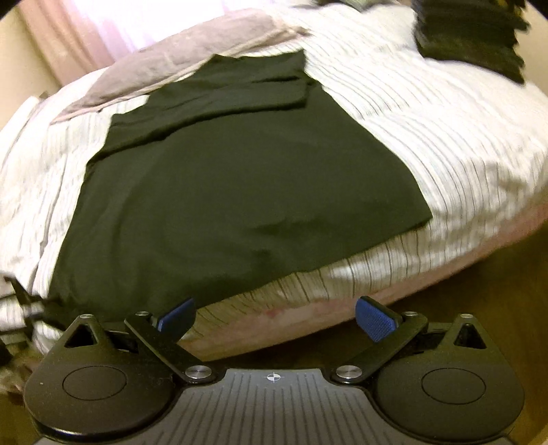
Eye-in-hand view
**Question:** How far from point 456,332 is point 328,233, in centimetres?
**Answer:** It's about 16.9 centimetres.

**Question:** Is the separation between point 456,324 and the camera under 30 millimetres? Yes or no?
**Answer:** No

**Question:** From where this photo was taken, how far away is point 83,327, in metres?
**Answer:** 0.072 metres.

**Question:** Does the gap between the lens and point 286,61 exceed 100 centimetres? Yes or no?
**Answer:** No

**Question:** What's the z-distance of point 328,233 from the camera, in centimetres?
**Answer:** 23.2 centimetres.

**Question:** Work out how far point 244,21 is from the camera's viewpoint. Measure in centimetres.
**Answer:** The camera is 52.7 centimetres from point 244,21.

